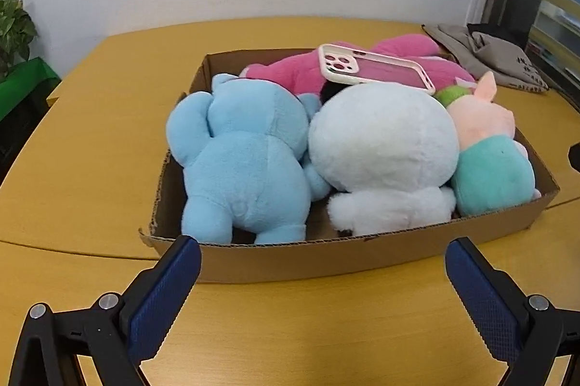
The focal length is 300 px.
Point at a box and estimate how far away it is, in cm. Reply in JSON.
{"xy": [326, 253], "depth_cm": 23.6}
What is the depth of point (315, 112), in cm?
33.6
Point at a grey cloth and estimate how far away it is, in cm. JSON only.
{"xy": [478, 53], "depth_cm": 68.1}
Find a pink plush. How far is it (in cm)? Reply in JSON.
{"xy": [296, 72], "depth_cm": 42.6}
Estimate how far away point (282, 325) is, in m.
0.24
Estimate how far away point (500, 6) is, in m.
0.91
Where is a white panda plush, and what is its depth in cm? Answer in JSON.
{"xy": [382, 142], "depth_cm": 26.0}
